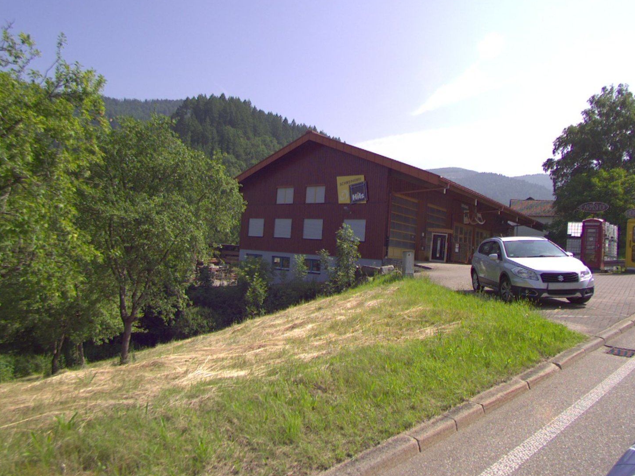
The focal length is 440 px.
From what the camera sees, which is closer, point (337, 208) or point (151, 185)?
point (151, 185)

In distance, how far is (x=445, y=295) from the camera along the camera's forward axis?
1070 cm

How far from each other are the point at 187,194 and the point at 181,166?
0.78 m

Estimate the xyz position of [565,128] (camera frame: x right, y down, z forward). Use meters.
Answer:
(33.40, -14.33, 60.81)

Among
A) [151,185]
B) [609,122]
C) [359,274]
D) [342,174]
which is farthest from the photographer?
[609,122]

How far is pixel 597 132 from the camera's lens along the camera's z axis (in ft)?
168

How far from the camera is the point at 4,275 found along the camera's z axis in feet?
21.5

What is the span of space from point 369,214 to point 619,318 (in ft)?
73.6

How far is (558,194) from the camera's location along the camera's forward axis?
193 ft

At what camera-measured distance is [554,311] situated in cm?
911

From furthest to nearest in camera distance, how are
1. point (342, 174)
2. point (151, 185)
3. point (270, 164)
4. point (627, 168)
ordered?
1. point (627, 168)
2. point (270, 164)
3. point (342, 174)
4. point (151, 185)

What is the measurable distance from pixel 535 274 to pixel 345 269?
37.0ft

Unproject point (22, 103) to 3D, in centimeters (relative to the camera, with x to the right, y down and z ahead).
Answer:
(-345, -151, 489)

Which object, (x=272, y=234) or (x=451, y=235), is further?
(x=451, y=235)

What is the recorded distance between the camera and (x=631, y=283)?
15.3 meters

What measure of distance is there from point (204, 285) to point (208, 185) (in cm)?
1851

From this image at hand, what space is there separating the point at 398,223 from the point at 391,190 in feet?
9.00

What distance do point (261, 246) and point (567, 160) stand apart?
136 feet

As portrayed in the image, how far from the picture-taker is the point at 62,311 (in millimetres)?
14242

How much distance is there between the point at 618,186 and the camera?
1806 inches

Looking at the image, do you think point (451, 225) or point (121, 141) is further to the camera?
point (451, 225)

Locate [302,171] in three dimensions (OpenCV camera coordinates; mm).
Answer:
(-1243, -5049, 34488)

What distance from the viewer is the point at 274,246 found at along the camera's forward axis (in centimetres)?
3577
